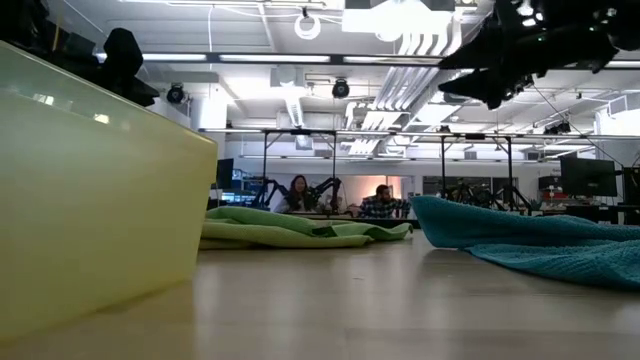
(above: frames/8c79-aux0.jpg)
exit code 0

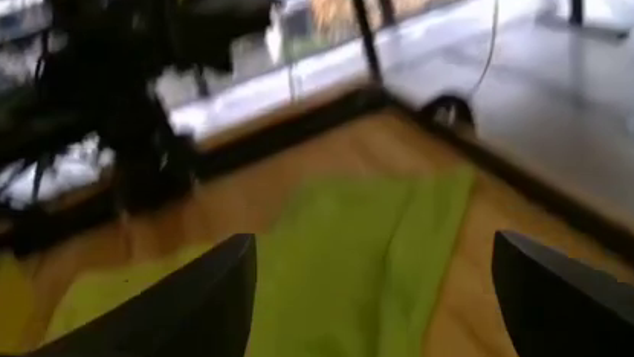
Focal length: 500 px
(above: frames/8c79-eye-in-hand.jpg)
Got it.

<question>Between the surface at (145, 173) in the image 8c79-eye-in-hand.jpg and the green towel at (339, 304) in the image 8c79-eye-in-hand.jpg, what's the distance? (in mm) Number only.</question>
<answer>376</answer>
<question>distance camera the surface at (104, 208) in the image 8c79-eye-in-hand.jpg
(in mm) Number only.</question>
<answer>723</answer>
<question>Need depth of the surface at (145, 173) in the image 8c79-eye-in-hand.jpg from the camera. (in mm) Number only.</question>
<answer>693</answer>
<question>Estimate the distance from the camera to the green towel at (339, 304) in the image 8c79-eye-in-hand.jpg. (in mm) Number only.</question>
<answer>447</answer>
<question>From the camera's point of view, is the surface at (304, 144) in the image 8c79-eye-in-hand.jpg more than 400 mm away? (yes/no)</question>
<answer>yes</answer>
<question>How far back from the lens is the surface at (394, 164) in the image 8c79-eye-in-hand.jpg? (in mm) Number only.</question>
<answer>636</answer>
